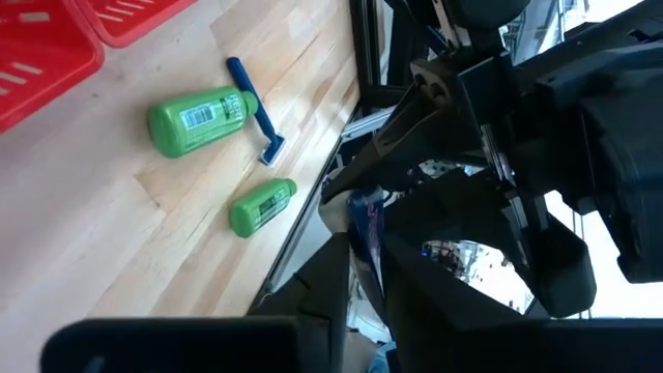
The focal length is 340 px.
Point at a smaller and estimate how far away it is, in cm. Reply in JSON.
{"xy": [261, 205], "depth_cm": 33.7}
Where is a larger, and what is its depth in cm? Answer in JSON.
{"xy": [202, 119], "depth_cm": 23.8}
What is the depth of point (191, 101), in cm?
23.2
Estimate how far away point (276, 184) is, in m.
0.37
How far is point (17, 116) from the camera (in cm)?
11.3
